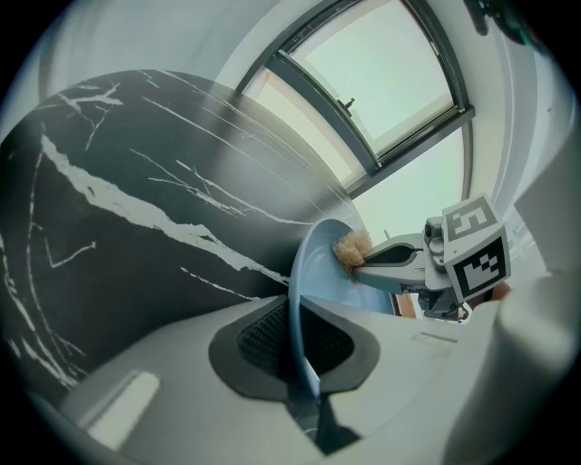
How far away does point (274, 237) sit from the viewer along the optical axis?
5.57 inches

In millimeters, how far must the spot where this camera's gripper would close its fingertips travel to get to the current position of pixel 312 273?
39

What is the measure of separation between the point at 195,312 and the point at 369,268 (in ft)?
0.65

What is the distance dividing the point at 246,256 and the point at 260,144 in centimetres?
20.8

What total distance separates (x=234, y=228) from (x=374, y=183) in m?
1.00

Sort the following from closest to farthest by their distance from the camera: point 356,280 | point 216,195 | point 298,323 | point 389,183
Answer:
point 298,323 < point 216,195 < point 356,280 < point 389,183

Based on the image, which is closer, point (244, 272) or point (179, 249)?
point (179, 249)

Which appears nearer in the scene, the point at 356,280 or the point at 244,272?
the point at 244,272

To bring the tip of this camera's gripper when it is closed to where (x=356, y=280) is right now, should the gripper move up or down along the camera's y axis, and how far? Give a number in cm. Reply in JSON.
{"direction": "down", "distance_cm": 2.3}

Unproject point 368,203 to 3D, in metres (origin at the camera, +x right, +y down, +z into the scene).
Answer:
(0.686, -0.230, 1.102)

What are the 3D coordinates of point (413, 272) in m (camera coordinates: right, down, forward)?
(0.143, 0.049, 0.123)

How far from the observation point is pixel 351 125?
0.60 meters

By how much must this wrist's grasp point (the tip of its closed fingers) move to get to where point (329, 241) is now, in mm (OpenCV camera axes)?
(45, -38, 73)

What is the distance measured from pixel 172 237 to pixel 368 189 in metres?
1.06

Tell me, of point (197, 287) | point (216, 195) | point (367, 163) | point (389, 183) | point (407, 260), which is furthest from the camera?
point (389, 183)

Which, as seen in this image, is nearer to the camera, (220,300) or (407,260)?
(220,300)

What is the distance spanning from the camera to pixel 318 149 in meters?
0.77

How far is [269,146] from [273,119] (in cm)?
23.8

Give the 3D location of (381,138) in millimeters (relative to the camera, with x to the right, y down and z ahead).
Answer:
(590, -590, 689)

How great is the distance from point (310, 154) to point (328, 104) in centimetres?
39.5

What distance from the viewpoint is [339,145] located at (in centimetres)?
73.2

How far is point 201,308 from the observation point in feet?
0.23

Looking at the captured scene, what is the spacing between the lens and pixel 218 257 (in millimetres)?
93

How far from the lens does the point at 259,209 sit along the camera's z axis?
5.71 inches

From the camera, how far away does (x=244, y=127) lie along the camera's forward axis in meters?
0.21

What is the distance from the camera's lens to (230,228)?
11.1 centimetres

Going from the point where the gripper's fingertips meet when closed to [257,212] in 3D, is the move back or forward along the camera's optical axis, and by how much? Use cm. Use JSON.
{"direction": "forward", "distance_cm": 3.1}
